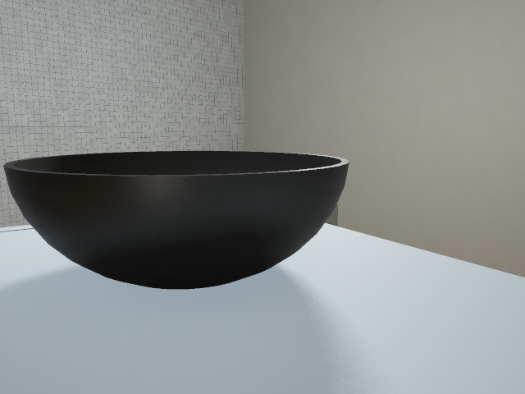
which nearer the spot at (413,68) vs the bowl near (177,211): the bowl near (177,211)
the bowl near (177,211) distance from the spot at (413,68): 124in
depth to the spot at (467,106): 110in
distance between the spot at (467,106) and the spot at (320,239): 114in
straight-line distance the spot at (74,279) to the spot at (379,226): 127in
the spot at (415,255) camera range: 9in
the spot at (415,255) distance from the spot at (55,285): 6in
